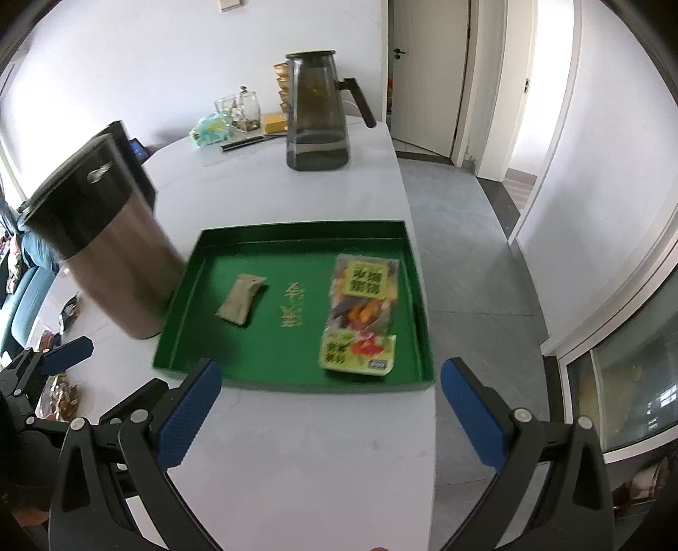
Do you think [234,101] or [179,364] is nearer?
[179,364]

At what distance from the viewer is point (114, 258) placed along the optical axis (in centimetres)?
19.9

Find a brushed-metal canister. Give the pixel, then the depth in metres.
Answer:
(123, 271), 0.215 metres

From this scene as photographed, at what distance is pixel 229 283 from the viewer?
0.331 meters

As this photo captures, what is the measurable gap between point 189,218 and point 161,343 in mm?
277

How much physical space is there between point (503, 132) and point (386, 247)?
209.6 cm

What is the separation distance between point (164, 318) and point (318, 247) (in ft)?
0.767

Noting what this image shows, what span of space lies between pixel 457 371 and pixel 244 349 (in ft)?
0.790

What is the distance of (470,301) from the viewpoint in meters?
1.186

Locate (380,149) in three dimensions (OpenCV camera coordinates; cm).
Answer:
(11.5, -31.4, 54.7)

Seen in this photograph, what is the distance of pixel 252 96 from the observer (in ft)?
1.959

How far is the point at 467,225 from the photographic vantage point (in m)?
1.519

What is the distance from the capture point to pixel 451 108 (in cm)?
168.4

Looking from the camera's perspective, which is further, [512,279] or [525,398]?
[512,279]

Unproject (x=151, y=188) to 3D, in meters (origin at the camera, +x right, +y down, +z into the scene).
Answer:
(-0.275, -0.145, 0.308)

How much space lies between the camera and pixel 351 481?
0.191 metres

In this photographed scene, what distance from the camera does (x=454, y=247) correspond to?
140.5cm

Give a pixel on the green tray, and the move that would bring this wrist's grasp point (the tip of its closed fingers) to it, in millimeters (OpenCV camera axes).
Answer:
(293, 355), offset (-43, 41, 141)

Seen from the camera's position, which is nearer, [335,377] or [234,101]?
[335,377]
